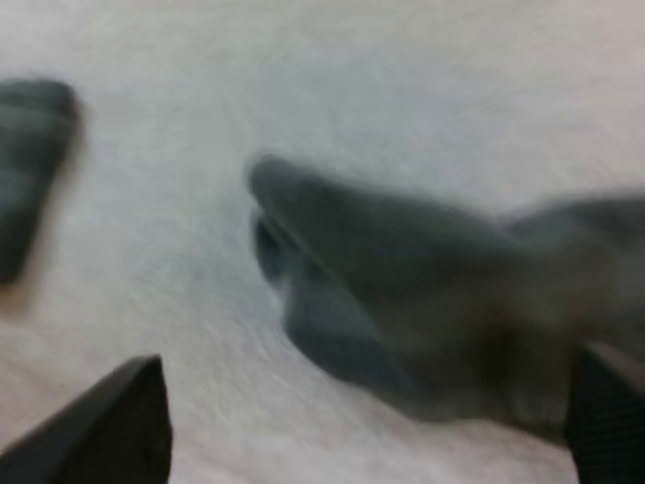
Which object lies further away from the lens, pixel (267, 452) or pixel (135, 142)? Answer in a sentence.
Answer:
Pixel (135, 142), it's more distant.
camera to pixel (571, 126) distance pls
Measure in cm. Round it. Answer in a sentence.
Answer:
I'd say 33 cm.
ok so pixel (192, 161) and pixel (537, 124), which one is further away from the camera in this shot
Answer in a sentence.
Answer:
Pixel (192, 161) is more distant.
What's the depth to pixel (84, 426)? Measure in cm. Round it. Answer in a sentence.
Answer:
It's about 8 cm away.
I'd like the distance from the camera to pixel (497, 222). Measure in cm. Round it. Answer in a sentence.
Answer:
It's 33 cm away.
